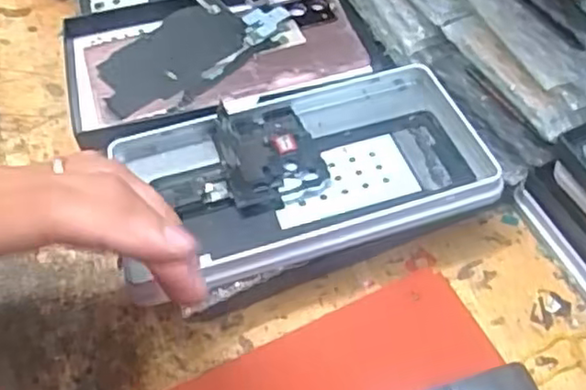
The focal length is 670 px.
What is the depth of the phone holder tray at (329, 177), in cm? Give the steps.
Edge pixels: (110, 148), (501, 192)
Real span ≈ 20.3 cm
Span in pixels = √((501 − 110)² + (192 − 148)²) = 393 px
Depth = focal length × real span / span in pixels = 670 × 20.3 / 393 = 34.6 cm
